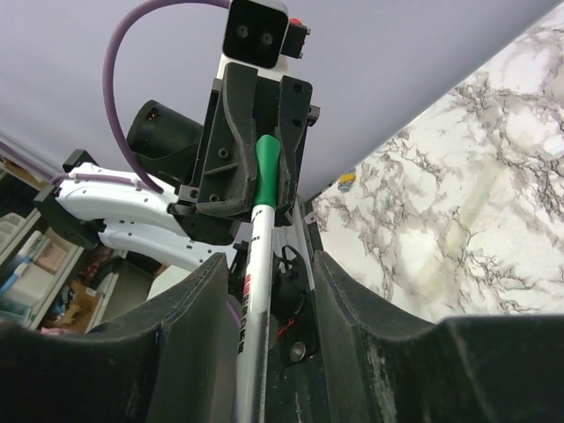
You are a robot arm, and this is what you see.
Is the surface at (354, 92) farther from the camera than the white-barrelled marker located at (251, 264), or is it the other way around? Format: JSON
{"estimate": "surface at (354, 92)"}
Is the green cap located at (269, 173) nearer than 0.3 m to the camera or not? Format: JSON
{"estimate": true}
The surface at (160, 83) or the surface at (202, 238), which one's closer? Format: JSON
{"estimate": "surface at (202, 238)"}
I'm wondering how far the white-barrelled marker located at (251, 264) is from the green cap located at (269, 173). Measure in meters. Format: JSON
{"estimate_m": 0.044}
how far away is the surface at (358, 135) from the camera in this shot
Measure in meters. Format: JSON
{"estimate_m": 0.722}
